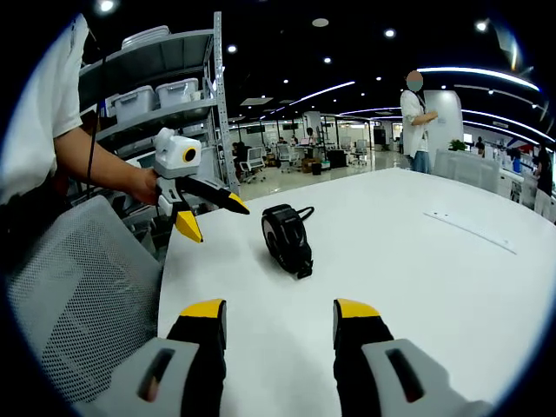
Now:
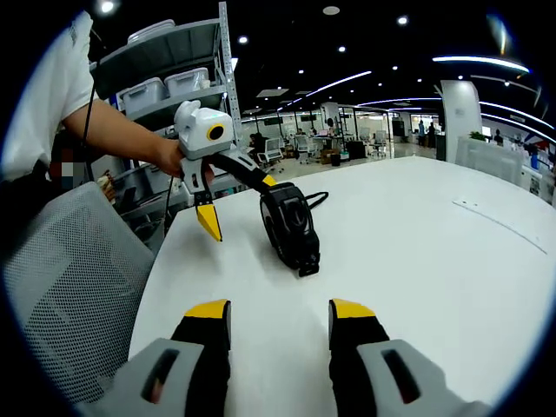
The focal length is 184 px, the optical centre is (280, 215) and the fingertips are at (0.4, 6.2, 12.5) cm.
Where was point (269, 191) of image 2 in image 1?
[272, 212]
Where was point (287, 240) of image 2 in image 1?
[285, 250]
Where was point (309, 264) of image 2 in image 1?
[304, 268]
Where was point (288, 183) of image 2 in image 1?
[286, 205]
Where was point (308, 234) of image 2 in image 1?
[303, 246]
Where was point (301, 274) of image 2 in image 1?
[299, 277]
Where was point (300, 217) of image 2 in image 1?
[297, 233]
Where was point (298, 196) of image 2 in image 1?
[295, 216]
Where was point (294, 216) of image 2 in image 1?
[293, 233]
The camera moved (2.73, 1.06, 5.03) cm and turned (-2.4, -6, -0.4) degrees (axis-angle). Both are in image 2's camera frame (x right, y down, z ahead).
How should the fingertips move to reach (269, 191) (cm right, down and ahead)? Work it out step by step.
Match in image 1: (272, 212)
Lens distortion: small
Corrected for the turn = (272, 212) rotated by (2.4, 6, 0.4) degrees = (291, 204)
Disparity in x = 291 - 269 = 22 px
Pixels from centre = 291 - 280 = 11 px
Depth = (focal length · move right - pixels from centre · move ahead) / disparity = (184 · 2.73 - 11 · 5.03) / 22 = (502.32 - 55.33) / 22 = 446.99 / 22 = 20.3 cm
Right of the camera = (x - centre x) · depth / focal length = (269 - 280) · 20.3 / 184 = -1.2 cm
Down from the camera = (y - centre y) · depth / focal length = (191 - 215) · 20.3 / 184 = -2.6 cm
Offset = (right, down, depth) - fingertips = (-1.2, -2.6, 20.3) - (0.4, 6.2, 12.5) = (-1.6, -8.8, 7.8) cm
If I closed now, would that point be between the fingertips? no
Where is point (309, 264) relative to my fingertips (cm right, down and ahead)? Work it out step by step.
Match in image 1: (304, 268)
Lens distortion: too large to triangulate
Depth ≈ 18.6 cm
Right of the camera ≈ 3.0 cm
Down from the camera ≈ 5.1 cm
Offset = (right, down, depth) - fingertips = (3.0, 5.1, 18.6) - (0.4, 6.2, 12.5) = (2.6, -1.1, 6.1) cm
If I closed now, would that point be between the fingertips? no
